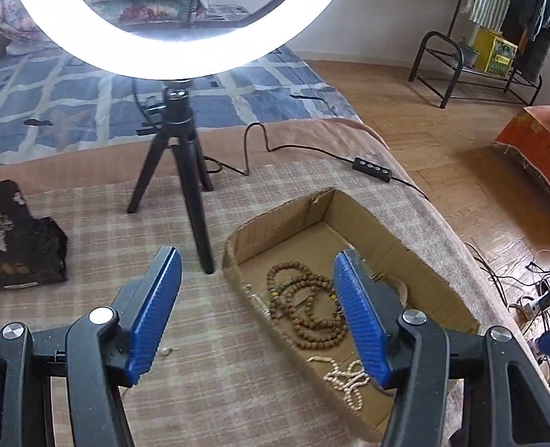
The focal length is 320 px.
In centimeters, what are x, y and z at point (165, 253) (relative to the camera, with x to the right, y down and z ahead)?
(-3.7, 1.1, 10.4)

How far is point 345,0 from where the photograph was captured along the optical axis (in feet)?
4.62

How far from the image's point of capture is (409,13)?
1.57 m

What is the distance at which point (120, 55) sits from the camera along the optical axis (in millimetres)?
175

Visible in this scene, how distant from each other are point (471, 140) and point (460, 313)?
1445mm

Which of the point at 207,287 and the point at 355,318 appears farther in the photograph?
the point at 207,287

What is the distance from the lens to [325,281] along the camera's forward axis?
356 mm

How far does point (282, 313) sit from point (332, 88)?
0.60 m

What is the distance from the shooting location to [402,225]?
446 mm

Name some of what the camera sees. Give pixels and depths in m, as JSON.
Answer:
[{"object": "box", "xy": [410, 258], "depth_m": 0.340}]

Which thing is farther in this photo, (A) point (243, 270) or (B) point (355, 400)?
(A) point (243, 270)

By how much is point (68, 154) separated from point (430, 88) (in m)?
1.88

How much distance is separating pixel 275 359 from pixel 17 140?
56.8cm

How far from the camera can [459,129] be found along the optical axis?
1.44 m

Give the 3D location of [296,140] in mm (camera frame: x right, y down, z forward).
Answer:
(38, -144, 537)

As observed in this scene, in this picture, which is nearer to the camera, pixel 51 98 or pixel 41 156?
pixel 41 156

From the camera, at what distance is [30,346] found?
61 millimetres

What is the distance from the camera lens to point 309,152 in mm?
522
